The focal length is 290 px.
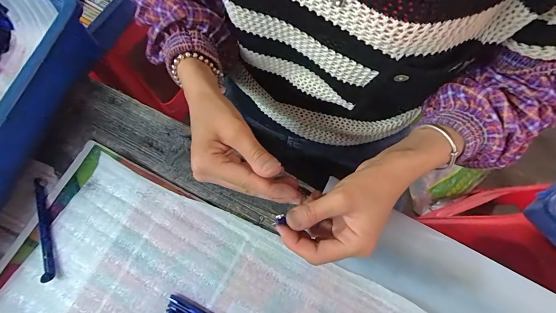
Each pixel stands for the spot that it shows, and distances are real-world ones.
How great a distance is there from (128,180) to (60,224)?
3.48 inches

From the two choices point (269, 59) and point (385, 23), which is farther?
point (269, 59)

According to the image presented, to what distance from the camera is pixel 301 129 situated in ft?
1.34

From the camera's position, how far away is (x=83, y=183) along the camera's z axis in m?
0.35

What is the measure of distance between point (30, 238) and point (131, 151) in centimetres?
14.8

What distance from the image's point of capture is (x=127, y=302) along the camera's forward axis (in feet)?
1.03

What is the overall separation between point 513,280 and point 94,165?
0.51m

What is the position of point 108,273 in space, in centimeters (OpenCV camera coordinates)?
(-18.9, 13.1, 32.2)

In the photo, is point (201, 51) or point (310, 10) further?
point (201, 51)

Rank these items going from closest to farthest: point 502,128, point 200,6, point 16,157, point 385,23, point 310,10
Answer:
point 385,23 → point 310,10 → point 502,128 → point 200,6 → point 16,157

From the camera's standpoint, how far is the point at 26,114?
12.43 inches

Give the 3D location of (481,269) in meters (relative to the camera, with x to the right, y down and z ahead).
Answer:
(0.229, 0.127, 0.324)

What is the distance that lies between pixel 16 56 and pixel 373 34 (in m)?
0.46

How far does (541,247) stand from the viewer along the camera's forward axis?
1.528 feet

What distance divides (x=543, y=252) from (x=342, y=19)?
511 mm

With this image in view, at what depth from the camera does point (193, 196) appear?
0.34m

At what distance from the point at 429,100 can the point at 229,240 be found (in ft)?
0.94

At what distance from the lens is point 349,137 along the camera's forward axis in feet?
1.35

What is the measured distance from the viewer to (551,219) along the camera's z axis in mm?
421

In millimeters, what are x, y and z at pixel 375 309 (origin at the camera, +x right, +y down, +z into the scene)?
(104, 163, 307)

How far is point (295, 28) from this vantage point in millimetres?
268

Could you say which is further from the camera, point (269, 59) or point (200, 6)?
point (269, 59)

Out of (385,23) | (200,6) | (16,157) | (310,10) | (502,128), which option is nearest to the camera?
(385,23)
